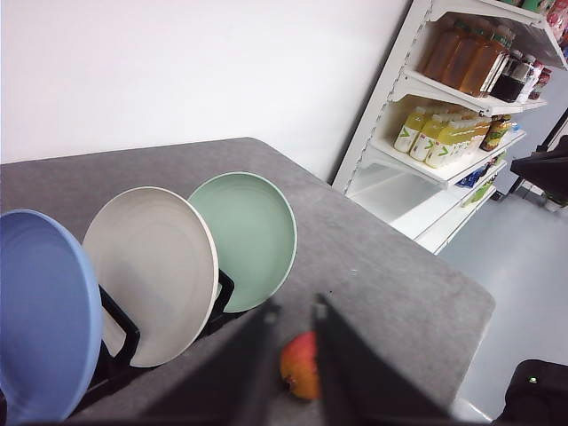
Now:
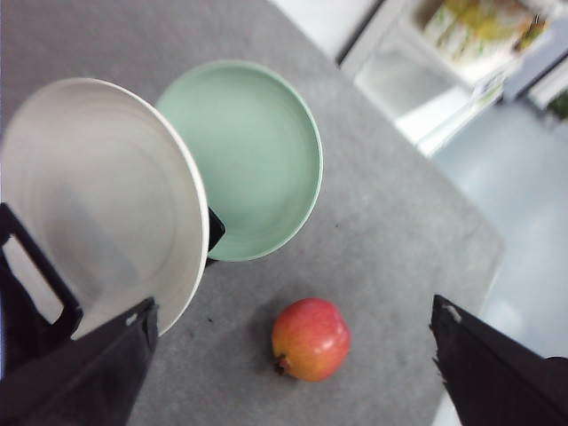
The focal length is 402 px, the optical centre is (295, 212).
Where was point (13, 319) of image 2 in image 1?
hidden
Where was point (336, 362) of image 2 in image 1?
hidden
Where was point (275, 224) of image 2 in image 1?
[271, 277]
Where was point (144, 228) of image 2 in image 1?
[176, 279]
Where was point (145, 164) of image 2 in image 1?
[176, 235]
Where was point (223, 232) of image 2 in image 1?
[233, 287]
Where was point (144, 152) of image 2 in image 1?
[174, 227]
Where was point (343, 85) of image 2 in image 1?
[326, 192]
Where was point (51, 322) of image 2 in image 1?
[114, 357]
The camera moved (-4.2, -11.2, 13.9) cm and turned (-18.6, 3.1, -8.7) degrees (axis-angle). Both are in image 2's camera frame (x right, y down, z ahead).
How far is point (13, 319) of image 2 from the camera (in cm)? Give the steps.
Match in image 1: hidden, so can't triangulate
Depth ~ 32.7 cm
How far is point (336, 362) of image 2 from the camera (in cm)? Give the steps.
Match in image 1: hidden, so can't triangulate
Depth ~ 40.2 cm
